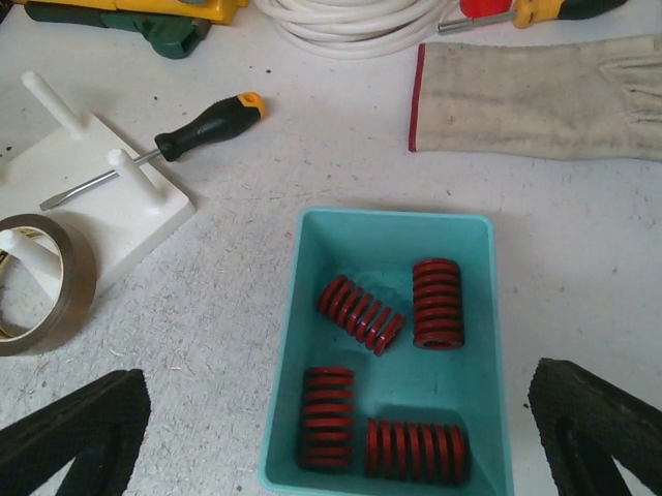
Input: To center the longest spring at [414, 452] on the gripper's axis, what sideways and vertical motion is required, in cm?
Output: Move the gripper 4.4 cm to the right and 12.0 cm down.
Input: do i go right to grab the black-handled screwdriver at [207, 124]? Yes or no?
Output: No
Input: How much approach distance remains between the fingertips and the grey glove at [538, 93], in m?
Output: 0.278 m or so.
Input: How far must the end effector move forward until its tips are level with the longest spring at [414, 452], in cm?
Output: The longest spring at [414, 452] is 7.0 cm ahead.
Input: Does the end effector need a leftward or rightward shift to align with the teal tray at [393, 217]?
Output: Right for the teal tray at [393, 217].
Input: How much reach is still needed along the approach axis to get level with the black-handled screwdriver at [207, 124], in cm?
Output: That'd be 26.4 cm.
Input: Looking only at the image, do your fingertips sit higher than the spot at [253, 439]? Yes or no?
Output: Yes.
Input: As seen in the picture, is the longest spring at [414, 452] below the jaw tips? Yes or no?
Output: Yes.
